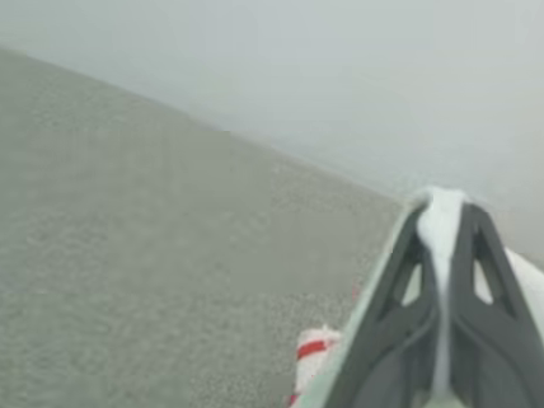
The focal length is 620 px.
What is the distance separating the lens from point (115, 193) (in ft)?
1.198

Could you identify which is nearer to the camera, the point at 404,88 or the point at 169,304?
the point at 169,304

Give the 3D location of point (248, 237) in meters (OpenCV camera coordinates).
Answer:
(-0.012, 0.019, 0.361)

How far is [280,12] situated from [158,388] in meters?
0.380

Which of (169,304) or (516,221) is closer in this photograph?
(169,304)

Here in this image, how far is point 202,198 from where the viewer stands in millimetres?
387

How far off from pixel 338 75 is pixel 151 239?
0.279 metres

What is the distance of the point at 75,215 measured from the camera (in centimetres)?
33.5

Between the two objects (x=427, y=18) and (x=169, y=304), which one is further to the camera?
(x=427, y=18)

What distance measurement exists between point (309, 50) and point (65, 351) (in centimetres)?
36.6

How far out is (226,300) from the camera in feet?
1.007

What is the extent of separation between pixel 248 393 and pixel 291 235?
133mm

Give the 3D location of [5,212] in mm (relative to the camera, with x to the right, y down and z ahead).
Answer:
(-121, 4, 323)

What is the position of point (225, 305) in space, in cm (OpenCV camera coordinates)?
(-2.1, 4.8, 30.3)

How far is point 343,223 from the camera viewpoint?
16.11 inches

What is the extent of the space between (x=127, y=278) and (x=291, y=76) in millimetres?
309

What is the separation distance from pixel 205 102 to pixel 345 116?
127 mm

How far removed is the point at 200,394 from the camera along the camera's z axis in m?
0.253

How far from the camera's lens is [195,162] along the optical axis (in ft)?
1.401

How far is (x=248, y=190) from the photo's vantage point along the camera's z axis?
1.351 feet

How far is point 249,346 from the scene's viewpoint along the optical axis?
0.283m
